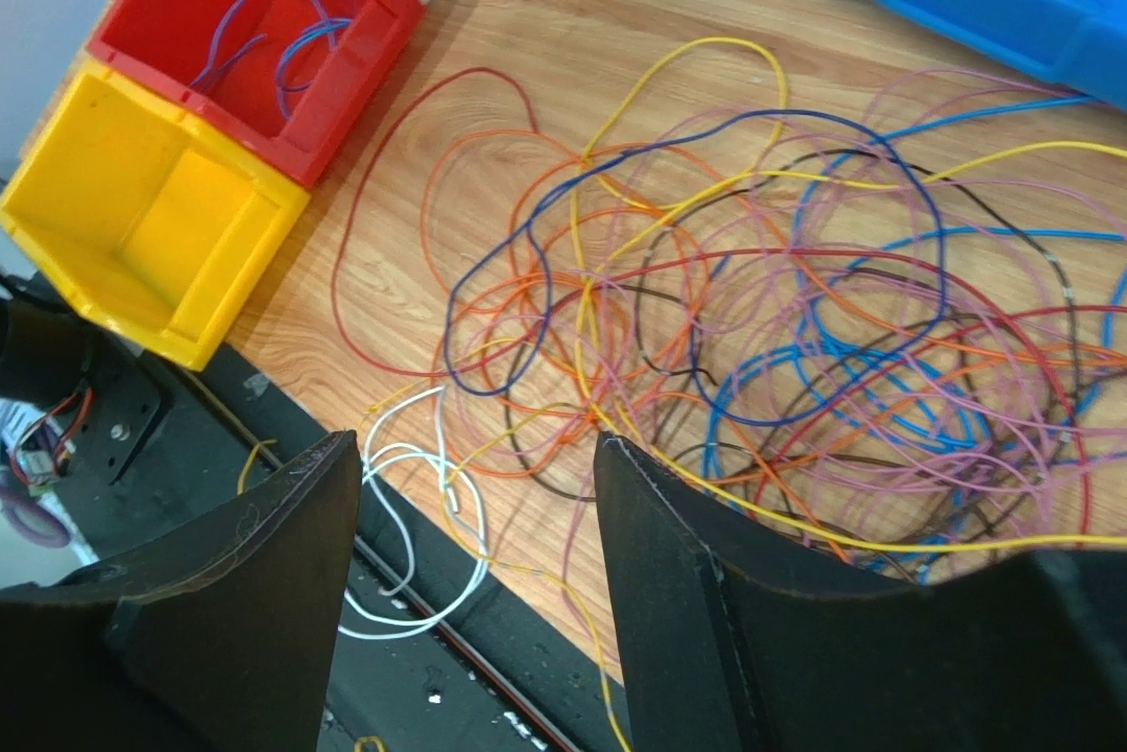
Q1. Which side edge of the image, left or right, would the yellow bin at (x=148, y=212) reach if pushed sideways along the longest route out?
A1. Right

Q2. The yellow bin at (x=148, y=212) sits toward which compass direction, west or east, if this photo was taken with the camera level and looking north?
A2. West

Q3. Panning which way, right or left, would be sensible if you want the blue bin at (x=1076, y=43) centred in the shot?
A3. Right

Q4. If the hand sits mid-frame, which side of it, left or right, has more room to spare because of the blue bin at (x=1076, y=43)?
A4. Left

